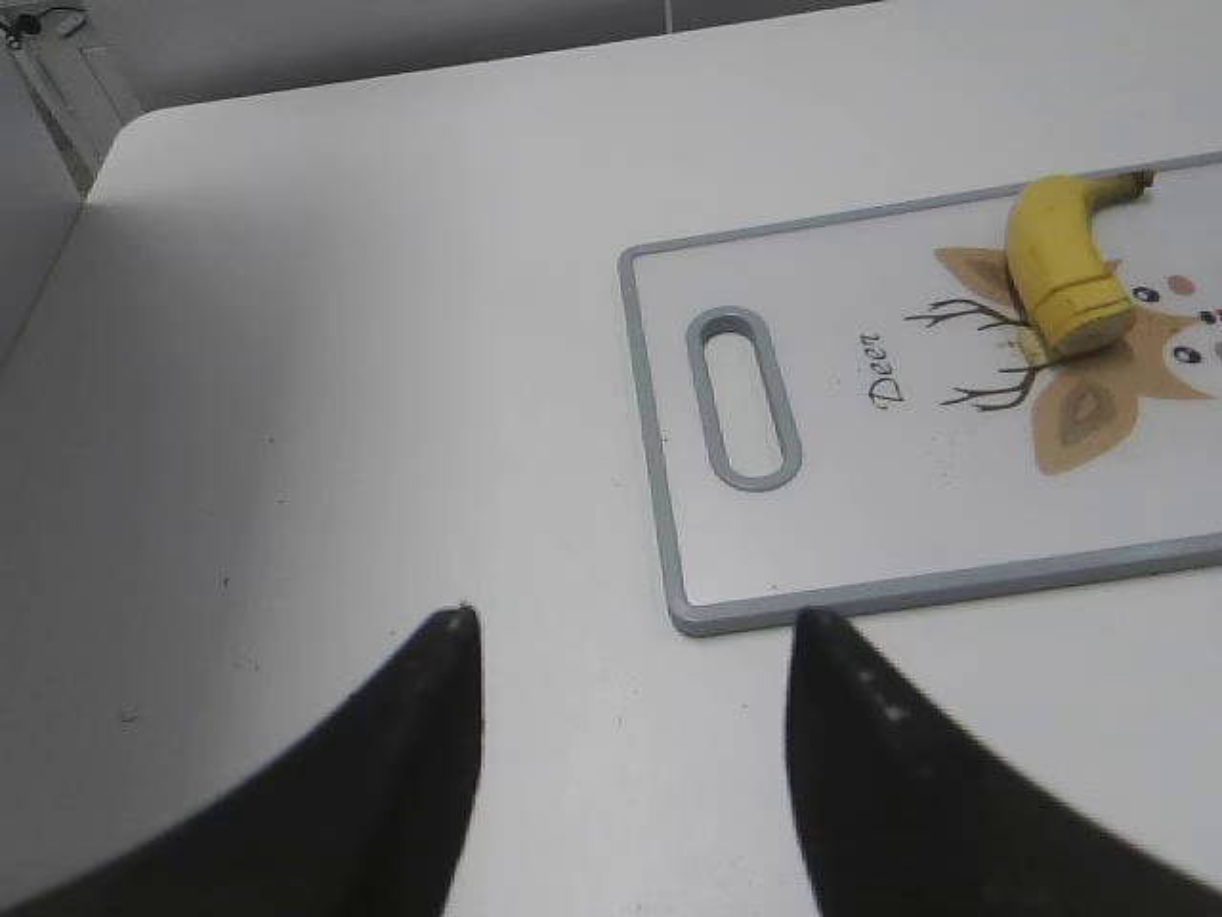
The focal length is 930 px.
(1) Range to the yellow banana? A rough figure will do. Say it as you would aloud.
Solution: Forty centimetres.
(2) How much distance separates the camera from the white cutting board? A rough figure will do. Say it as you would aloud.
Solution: Thirty-nine centimetres.
